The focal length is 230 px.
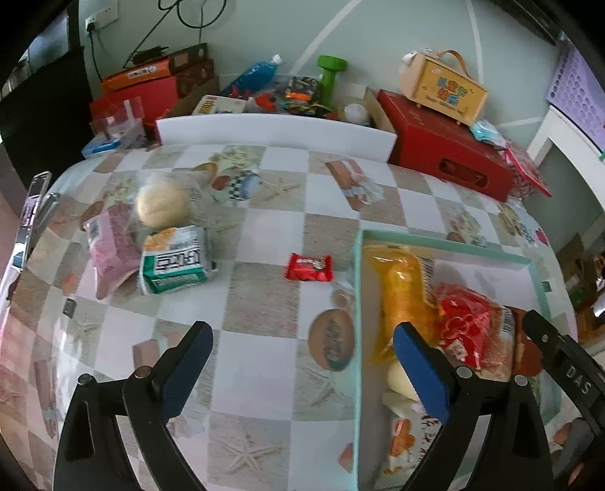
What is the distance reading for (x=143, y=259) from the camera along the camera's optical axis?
0.554ft

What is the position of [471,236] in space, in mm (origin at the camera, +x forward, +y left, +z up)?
(263, -240, 33)

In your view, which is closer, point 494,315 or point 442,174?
point 494,315

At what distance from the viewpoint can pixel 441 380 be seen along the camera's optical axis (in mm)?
62

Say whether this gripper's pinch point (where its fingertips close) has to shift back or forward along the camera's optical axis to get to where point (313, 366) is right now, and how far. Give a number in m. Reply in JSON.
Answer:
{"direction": "forward", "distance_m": 0.037}

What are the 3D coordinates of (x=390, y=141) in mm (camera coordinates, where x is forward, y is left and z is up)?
(319, -144, 191)

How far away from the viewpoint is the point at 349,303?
20.0 centimetres

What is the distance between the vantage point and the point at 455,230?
0.265m

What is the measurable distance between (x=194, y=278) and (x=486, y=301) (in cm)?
24.8

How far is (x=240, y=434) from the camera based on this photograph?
13.2cm

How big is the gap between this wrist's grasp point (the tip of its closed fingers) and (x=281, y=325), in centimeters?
5.8

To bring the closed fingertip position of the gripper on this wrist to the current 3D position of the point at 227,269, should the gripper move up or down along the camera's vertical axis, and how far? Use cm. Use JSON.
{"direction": "up", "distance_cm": 2.6}

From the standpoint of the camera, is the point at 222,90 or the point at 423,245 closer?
the point at 423,245

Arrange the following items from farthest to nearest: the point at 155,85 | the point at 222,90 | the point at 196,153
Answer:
the point at 222,90 > the point at 155,85 > the point at 196,153

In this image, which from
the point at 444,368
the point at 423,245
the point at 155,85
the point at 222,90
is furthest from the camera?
the point at 222,90

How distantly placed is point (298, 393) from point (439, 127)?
53.2 centimetres

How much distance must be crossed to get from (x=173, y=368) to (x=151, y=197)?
18.2cm

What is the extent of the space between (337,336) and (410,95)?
55.2cm

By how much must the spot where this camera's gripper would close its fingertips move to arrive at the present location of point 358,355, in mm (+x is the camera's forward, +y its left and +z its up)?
(17, -40, -31)

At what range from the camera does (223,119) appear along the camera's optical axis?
0.991ft

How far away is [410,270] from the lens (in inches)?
6.49

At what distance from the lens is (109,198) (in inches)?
9.26

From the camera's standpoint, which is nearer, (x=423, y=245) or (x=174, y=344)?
(x=174, y=344)

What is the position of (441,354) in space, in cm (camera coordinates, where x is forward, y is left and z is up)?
(7.7, -5.7, -3.8)

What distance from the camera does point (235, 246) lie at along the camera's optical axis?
8.60 inches

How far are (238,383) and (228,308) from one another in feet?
0.208

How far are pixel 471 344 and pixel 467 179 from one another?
412 mm
